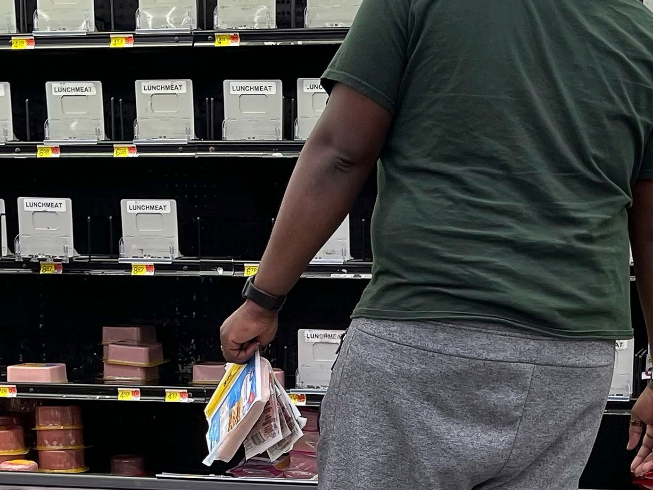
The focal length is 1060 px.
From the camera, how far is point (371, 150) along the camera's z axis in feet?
5.82

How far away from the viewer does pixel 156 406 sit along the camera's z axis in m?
3.47

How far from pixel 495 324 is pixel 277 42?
51.3 inches

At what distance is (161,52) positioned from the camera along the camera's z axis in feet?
11.0

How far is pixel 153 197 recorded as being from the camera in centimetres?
334

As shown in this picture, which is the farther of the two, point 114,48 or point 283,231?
point 114,48

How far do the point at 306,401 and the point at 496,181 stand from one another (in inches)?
56.2

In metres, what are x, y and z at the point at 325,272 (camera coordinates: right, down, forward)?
(0.00, 0.07, 2.77)

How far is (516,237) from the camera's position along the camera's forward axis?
168cm

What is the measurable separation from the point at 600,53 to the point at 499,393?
58 cm

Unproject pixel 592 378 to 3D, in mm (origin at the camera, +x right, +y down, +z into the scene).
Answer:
(455, 228, 1769)

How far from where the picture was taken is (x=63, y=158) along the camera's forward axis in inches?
127

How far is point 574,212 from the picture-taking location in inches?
67.1

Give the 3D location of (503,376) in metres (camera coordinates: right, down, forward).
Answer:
(0.29, 0.21, 1.70)

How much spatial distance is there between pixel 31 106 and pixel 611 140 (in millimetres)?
2320

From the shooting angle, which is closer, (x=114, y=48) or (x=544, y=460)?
(x=544, y=460)

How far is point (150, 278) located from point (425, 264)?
1812 millimetres

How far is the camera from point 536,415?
5.65 feet

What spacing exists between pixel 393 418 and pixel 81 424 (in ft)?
5.62

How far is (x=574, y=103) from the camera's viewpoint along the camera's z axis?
5.55 ft
